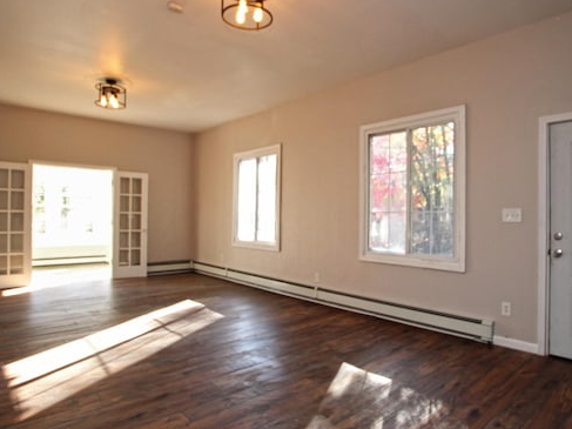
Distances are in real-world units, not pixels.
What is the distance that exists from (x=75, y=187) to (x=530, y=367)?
11.1 m

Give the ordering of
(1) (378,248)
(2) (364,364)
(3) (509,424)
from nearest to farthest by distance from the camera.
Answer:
(3) (509,424) < (2) (364,364) < (1) (378,248)

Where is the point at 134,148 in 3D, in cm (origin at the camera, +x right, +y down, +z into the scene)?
(-301, -132, 801)

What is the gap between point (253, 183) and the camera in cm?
700

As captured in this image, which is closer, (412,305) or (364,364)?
(364,364)

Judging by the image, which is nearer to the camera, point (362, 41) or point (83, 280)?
point (362, 41)

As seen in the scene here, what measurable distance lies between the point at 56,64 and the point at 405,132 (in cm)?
421

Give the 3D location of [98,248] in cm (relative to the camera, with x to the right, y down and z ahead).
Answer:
(-500, 91, 1085)

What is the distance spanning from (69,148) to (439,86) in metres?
6.43

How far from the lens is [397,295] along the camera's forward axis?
445cm

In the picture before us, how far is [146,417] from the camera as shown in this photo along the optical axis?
244cm

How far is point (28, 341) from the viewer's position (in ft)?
13.0

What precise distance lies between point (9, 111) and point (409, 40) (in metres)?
6.52

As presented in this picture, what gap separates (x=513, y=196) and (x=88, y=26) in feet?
14.2

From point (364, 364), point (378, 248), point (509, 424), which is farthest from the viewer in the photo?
point (378, 248)

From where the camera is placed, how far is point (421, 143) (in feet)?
14.1

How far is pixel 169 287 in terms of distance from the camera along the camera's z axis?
22.3 ft

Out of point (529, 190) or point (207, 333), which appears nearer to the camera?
point (529, 190)

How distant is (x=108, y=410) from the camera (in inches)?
100

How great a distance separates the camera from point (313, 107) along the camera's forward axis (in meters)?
5.63

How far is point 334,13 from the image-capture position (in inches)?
132

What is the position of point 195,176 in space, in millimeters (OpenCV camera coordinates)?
(-1961, -830, 8688)

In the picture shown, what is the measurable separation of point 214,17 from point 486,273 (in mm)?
3518
